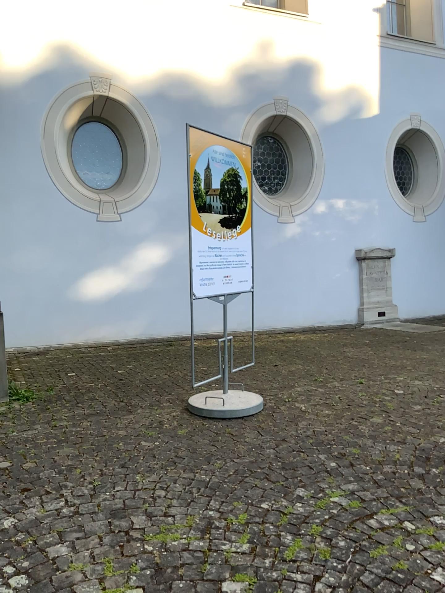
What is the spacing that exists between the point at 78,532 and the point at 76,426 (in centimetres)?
146

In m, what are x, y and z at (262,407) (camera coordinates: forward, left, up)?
(4.06, -0.33, -0.97)

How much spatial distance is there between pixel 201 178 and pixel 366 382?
255 centimetres

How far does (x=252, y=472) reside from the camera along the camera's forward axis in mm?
2861

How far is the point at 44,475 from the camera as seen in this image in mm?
2816

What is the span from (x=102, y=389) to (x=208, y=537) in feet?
8.95

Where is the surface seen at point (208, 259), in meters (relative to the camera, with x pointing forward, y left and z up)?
(3.98, 0.10, 0.25)

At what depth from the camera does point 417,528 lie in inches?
89.1

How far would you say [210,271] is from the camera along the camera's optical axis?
13.2 ft

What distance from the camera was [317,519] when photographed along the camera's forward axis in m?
2.34

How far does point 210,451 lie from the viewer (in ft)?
10.4

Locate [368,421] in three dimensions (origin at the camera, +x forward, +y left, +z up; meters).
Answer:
(3.70, -1.11, -0.99)

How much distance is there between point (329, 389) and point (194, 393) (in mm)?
1262

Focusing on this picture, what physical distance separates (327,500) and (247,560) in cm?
65

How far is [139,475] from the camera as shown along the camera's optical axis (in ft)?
9.27

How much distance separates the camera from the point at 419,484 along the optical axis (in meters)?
2.71

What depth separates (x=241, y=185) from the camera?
4391 millimetres

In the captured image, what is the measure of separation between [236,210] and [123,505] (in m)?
2.65
